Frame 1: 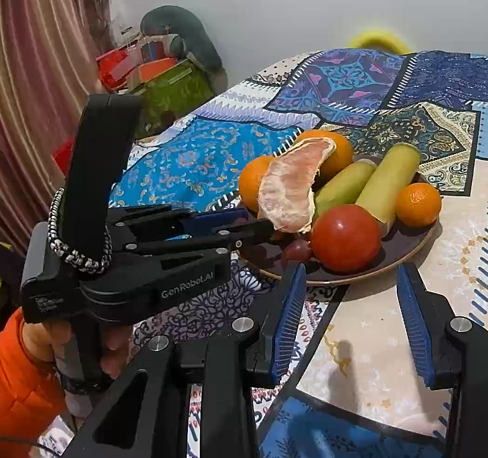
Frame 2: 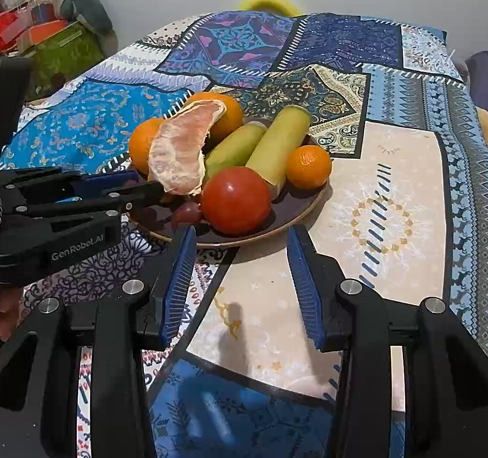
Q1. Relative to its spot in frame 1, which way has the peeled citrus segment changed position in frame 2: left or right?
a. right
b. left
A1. b.

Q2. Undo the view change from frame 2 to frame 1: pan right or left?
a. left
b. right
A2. b.

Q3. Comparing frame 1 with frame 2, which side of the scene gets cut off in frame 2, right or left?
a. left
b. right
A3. a.

